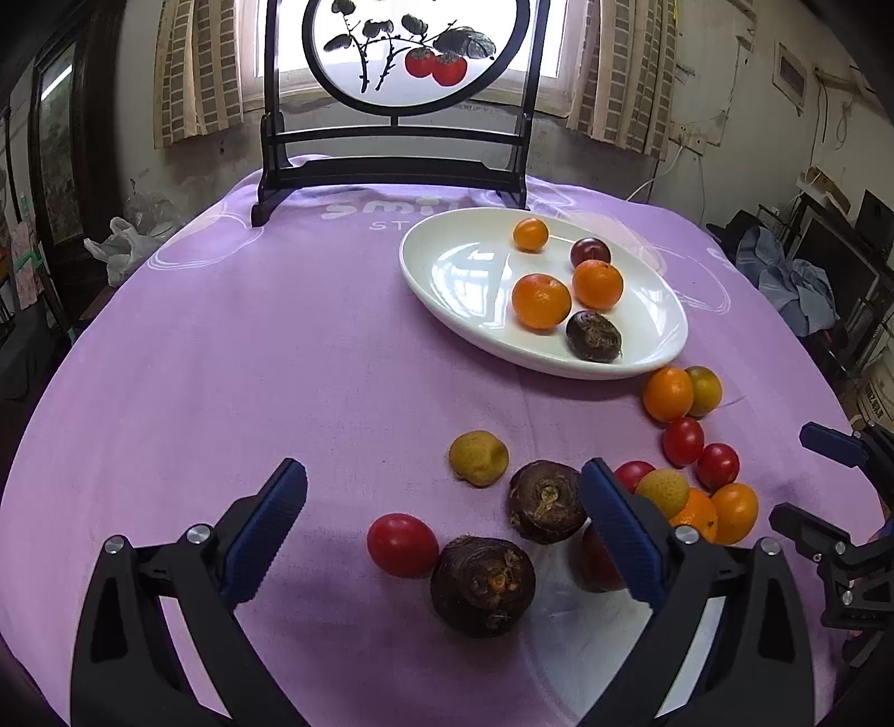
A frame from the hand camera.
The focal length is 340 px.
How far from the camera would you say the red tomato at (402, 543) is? 4.8 inches
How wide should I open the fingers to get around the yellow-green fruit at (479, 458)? 1.1 inches
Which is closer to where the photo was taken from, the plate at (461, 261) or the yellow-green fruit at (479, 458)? The yellow-green fruit
